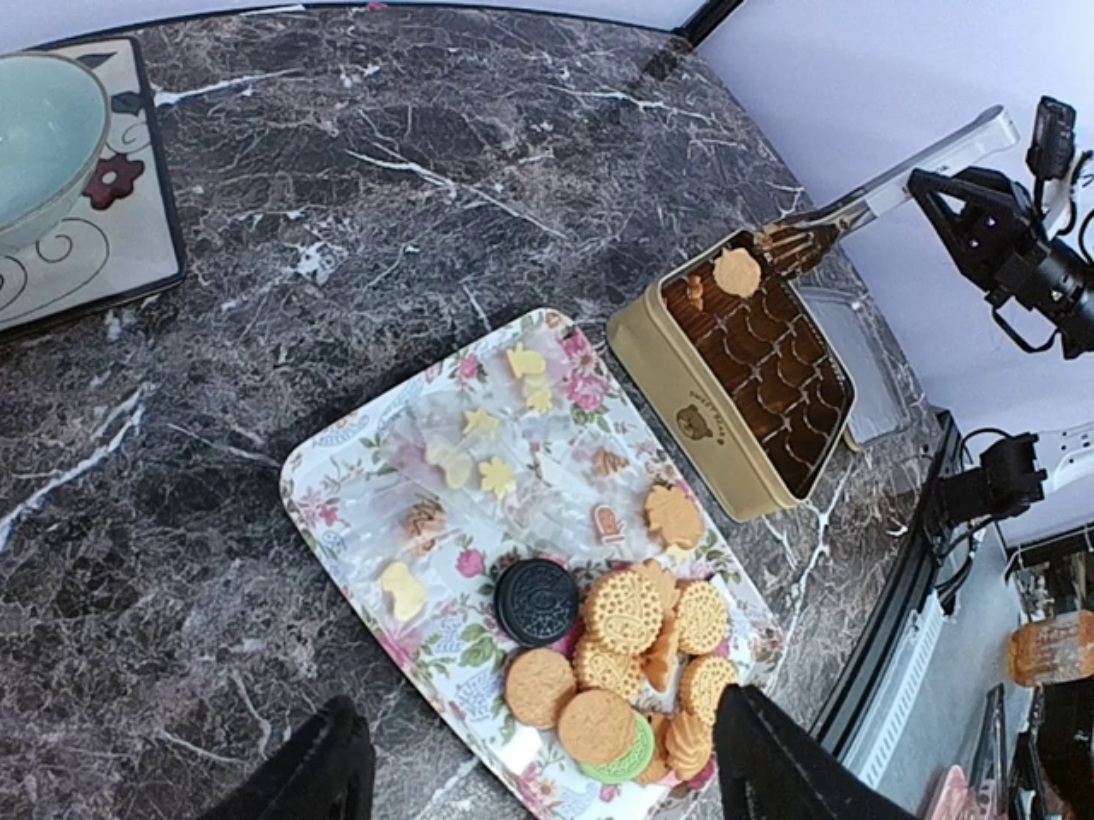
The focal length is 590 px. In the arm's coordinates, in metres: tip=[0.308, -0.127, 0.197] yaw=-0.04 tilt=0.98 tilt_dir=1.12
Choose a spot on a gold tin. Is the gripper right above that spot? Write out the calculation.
Gold tin: pixel (646, 340)
Where the gripper would land: (332, 685)
Error right in the image ≈ 0.172 m
Error up in the image ≈ 0.215 m
Image right, in the arm's axes = (cos(yaw), sin(yaw)) = (cos(-0.04), sin(-0.04)) = (0.999, -0.040)
Image up, in the arm's axes = (-sin(yaw), cos(yaw)) = (0.040, 0.999)
Move = error right · image right + error up · image up = 0.172 · (0.999, -0.040) + 0.215 · (0.040, 0.999) = (0.180, 0.208) m
Goal = tip + move = (0.308, -0.127) + (0.180, 0.208) = (0.488, 0.081) m
Length of the move = √(0.180² + 0.208²) = 0.275 m
Lined up (within 0.02 m)? 0.275 ≥ 0.02, so no
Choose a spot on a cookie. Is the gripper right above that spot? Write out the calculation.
Cookie: pixel (541, 684)
Where the gripper would land: (332, 685)
Error right in the image ≈ 0.104 m
Error up in the image ≈ 0.004 m
Image right, in the arm's axes = (cos(yaw), sin(yaw)) = (cos(-0.04), sin(-0.04)) = (0.999, -0.040)
Image up, in the arm's axes = (-sin(yaw), cos(yaw)) = (0.040, 0.999)
Move = error right · image right + error up · image up = 0.104 · (0.999, -0.040) + 0.004 · (0.040, 0.999) = (0.104, 0.000) m
Goal = tip + move = (0.308, -0.127) + (0.104, 0.000) = (0.412, -0.127) m
Length of the move = √(0.104² + 0.000²) = 0.104 m
Lined up (within 0.02 m)? 0.104 ≥ 0.02, so no
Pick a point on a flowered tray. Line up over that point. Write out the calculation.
Flowered tray: pixel (354, 479)
Where the gripper would land: (332, 685)
Error right in the image ≈ 0.002 m
Error up in the image ≈ 0.100 m
Image right, in the arm's axes = (cos(yaw), sin(yaw)) = (cos(-0.04), sin(-0.04)) = (0.999, -0.040)
Image up, in the arm's axes = (-sin(yaw), cos(yaw)) = (0.040, 0.999)
Move = error right · image right + error up · image up = 0.002 · (0.999, -0.040) + 0.100 · (0.040, 0.999) = (0.006, 0.100) m
Goal = tip + move = (0.308, -0.127) + (0.006, 0.100) = (0.314, -0.027) m
Length of the move = √(0.006² + 0.100²) = 0.100 m
Lined up already (within 0.02 m)? 0.100 ≥ 0.02, so no
